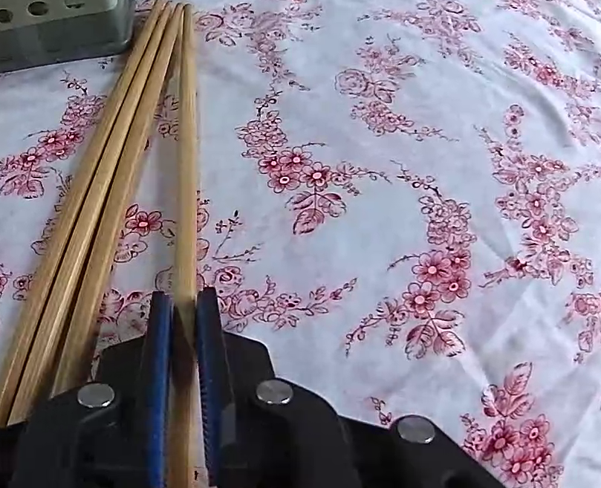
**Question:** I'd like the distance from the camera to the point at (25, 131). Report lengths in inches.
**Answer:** Around 6.4 in.

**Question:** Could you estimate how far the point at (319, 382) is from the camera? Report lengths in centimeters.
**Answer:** Around 12.7 cm.

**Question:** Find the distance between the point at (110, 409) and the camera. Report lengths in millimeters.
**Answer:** Around 74 mm.

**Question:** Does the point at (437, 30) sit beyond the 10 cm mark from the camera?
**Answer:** Yes.

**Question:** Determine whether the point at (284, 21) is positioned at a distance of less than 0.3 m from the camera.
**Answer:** Yes.

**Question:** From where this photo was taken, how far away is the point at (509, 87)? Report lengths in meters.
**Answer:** Around 0.208 m.

